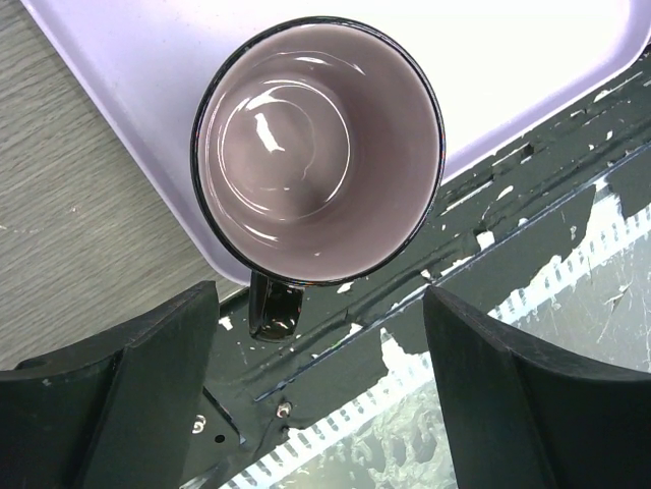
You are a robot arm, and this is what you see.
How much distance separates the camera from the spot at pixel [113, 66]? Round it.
18 centimetres
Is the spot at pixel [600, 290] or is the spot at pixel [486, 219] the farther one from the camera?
the spot at pixel [600, 290]
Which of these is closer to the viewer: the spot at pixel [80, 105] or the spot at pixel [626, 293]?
the spot at pixel [80, 105]
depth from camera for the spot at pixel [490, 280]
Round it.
28 centimetres
